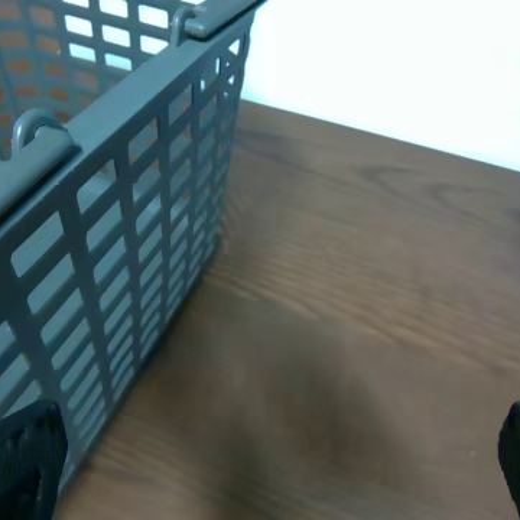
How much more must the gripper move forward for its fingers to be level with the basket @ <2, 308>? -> 6.3 cm
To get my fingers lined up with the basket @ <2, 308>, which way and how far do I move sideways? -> left 9.3 cm
